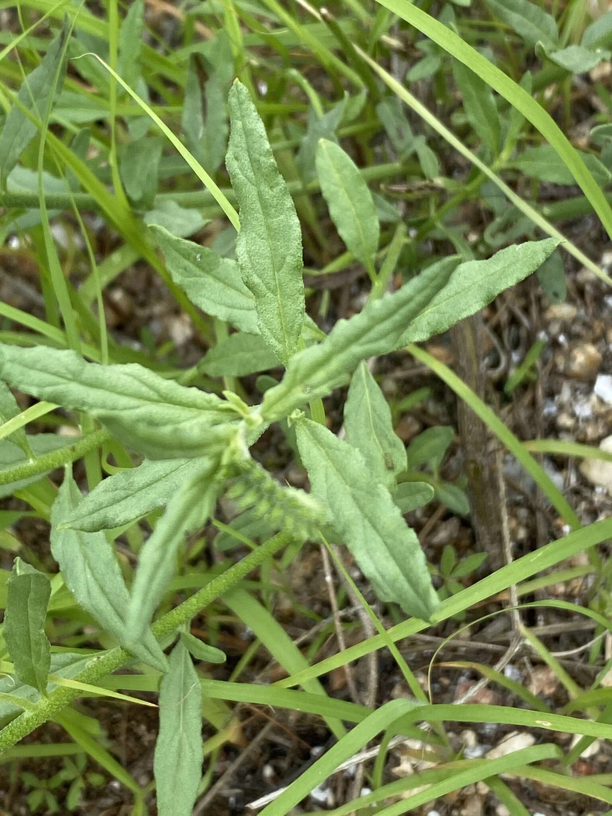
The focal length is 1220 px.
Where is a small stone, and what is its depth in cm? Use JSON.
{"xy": [512, 744], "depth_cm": 22.2}
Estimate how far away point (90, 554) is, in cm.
19.4
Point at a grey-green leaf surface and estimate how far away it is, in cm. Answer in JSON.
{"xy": [265, 228], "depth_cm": 17.6}
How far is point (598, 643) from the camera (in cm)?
22.4
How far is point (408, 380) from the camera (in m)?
0.260
